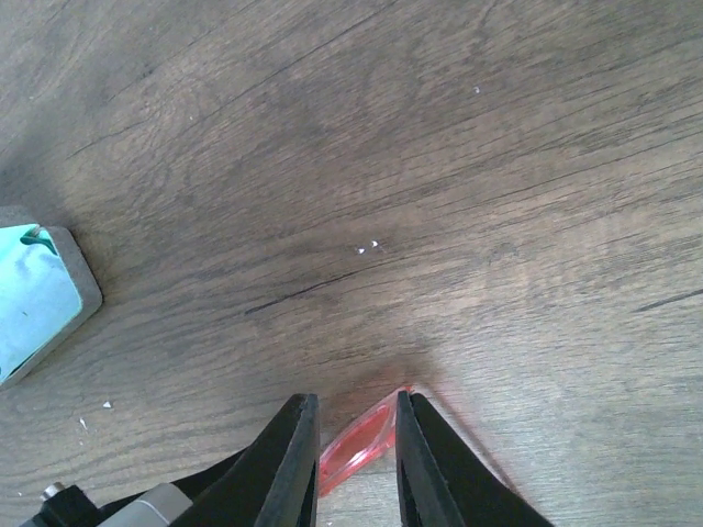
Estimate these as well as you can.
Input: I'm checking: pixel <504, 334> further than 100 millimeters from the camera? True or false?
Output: true
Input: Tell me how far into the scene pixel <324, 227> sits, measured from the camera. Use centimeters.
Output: 22.0 centimeters
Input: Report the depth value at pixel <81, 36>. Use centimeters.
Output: 27.6 centimeters
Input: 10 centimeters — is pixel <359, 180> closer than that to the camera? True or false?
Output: false
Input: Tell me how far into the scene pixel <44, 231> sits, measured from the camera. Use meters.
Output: 0.289 meters
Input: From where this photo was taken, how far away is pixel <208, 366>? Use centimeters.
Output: 26.6 centimeters
